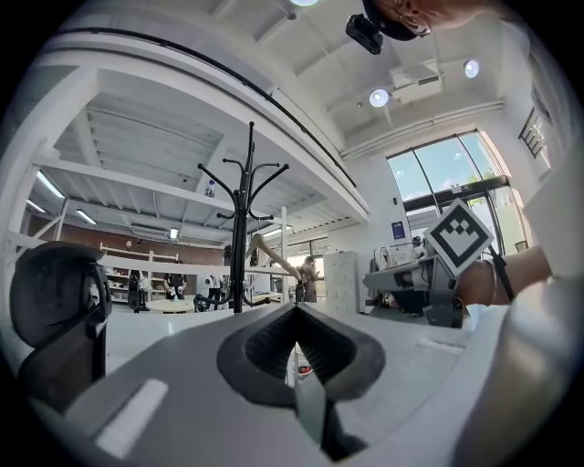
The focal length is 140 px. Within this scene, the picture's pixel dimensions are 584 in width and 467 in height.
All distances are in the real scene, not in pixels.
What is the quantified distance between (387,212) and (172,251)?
672.4 cm

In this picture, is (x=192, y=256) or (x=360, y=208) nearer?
(x=360, y=208)

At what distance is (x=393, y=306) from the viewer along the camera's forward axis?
103.52 inches

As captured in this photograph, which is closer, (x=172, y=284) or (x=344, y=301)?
(x=172, y=284)

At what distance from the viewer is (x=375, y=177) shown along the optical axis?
3.62 m

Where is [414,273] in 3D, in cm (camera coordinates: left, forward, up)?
(-15.9, 14.3, -5.4)

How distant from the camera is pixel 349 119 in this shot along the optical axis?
3.54 metres

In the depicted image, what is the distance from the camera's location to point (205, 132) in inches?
47.79

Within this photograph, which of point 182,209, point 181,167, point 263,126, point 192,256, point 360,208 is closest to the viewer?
point 182,209

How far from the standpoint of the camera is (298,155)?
1.49 metres

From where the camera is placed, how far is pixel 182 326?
683mm

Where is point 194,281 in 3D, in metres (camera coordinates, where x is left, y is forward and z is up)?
(3.550, 4.189, -1.771)

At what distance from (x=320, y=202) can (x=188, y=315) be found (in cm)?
263.1

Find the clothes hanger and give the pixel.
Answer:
[275, 255]

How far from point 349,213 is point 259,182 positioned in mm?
2079

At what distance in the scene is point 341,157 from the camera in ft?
13.32

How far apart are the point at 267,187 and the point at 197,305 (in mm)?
2077

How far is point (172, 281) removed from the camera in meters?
2.10
